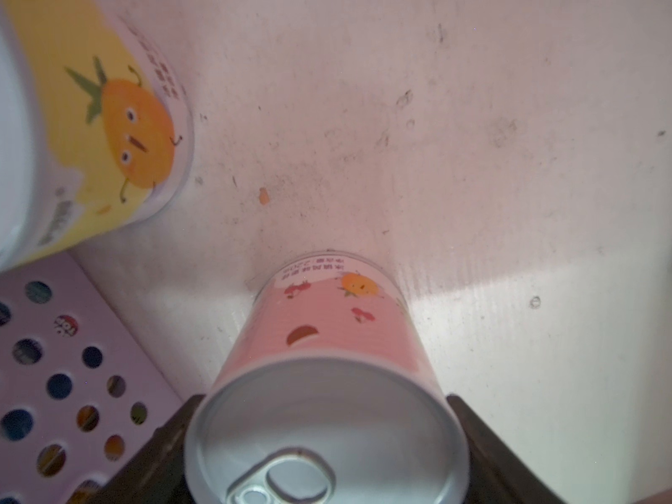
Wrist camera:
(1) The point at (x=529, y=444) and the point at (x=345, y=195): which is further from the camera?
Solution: The point at (x=529, y=444)
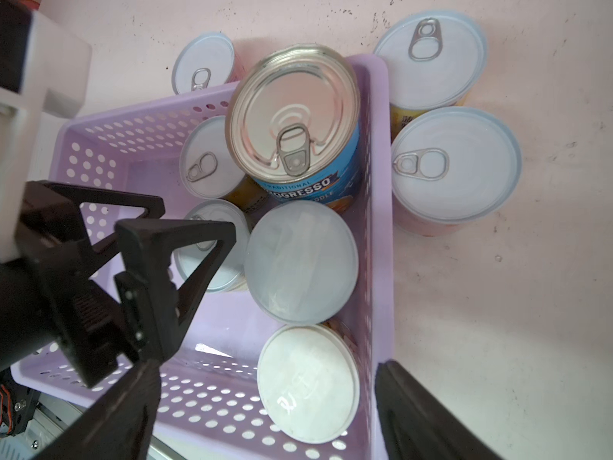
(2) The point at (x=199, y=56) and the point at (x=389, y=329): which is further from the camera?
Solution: The point at (x=199, y=56)
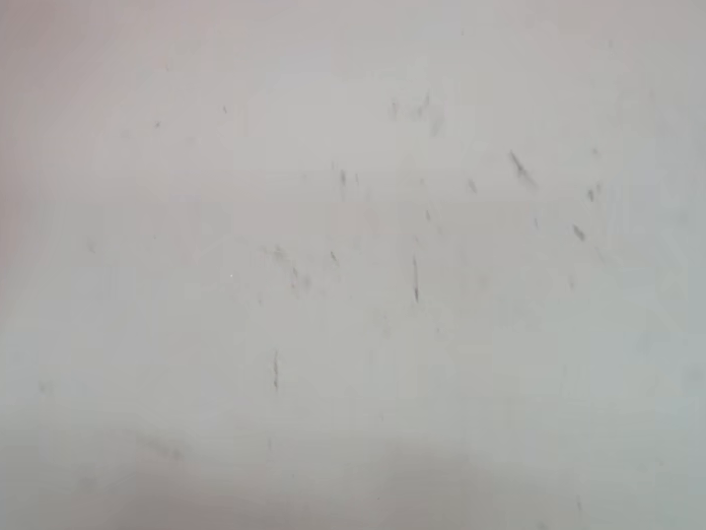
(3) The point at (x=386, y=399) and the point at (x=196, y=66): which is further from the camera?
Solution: The point at (x=196, y=66)
